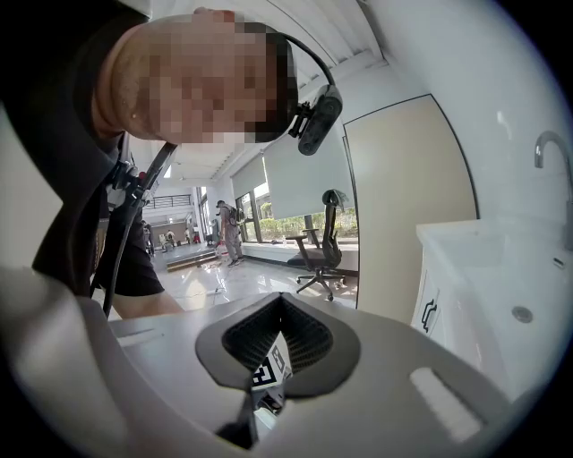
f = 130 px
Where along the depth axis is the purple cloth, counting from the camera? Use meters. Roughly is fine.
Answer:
not visible
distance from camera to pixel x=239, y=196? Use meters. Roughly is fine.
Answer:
4.0
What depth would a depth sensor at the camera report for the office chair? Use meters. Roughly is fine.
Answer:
1.5
